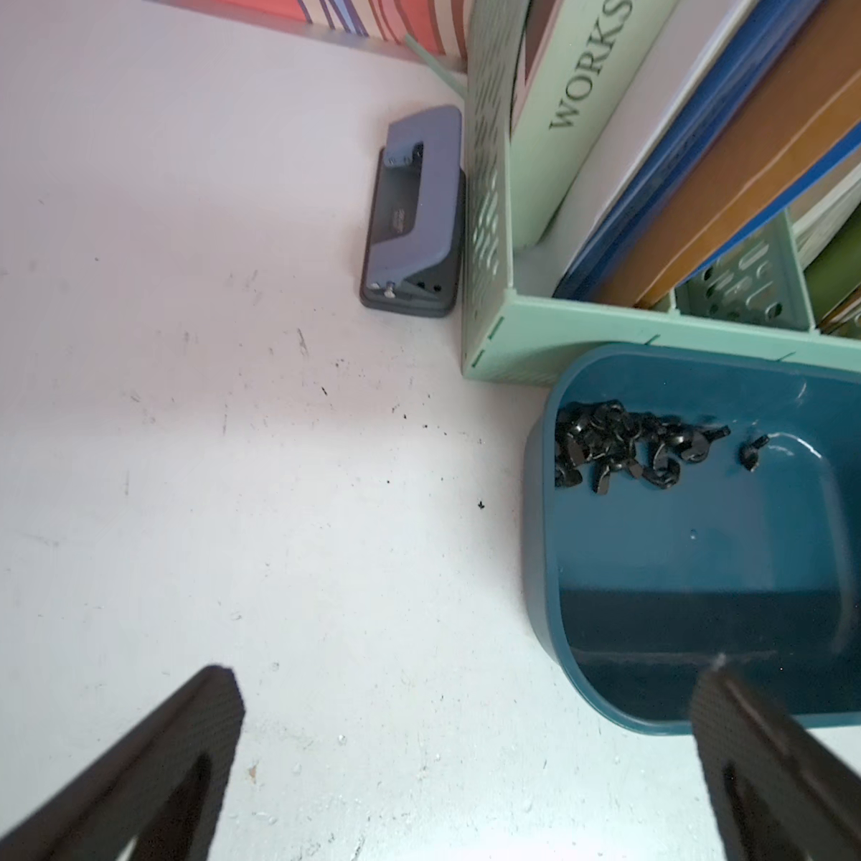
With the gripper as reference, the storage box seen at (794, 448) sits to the right.
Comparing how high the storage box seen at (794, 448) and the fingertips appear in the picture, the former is higher.
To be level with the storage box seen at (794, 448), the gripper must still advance 0.221 metres.
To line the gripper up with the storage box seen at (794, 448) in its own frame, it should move 0.223 metres to the right and 0.073 metres down.
